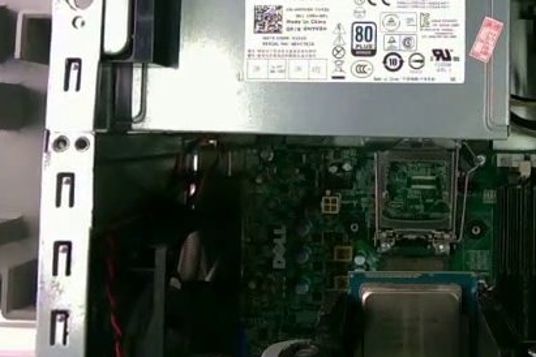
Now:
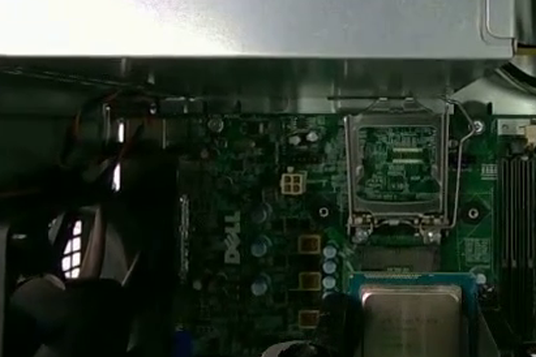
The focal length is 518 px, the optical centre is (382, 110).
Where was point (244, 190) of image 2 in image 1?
[290, 209]
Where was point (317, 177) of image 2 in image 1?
[349, 199]
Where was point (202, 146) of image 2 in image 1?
[257, 173]
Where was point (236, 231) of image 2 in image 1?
[282, 241]
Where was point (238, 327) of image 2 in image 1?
[283, 320]
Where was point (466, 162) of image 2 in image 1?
[471, 189]
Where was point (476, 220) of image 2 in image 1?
[478, 236]
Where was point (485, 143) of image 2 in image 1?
[487, 173]
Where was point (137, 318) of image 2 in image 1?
[219, 311]
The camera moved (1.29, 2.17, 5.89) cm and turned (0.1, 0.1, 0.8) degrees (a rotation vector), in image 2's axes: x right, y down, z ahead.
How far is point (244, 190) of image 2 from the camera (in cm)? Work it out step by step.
Same point in image 1: (290, 209)
Lens distortion: small
With the camera's turn undone = (290, 209) rotated by (-0.1, -0.1, -0.8) degrees = (290, 211)
Shift in x = 290 - 244 = 46 px
Pixels from centre = 290 - 382 = -92 px
Depth = (focal length * move right - pixels from centre * move ahead) / shift = (518 * 1.29 - (-92) * 5.89) / 46 = (668.22 - (-541.88)) / 46 = 1210.1 / 46 = 26.3 cm
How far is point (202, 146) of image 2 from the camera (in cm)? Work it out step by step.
Same point in image 1: (257, 173)
Lens distortion: small
With the camera's turn undone = (257, 173) rotated by (-0.1, -0.1, -0.8) degrees = (257, 176)
Shift in x = 257 - 202 = 55 px
Pixels from centre = 257 - 382 = -125 px
Depth = (focal length * move right - pixels from centre * move ahead) / shift = (518 * 1.29 - (-125) * 5.89) / 55 = (668.22 - (-736.25)) / 55 = 1404.47 / 55 = 25.5 cm
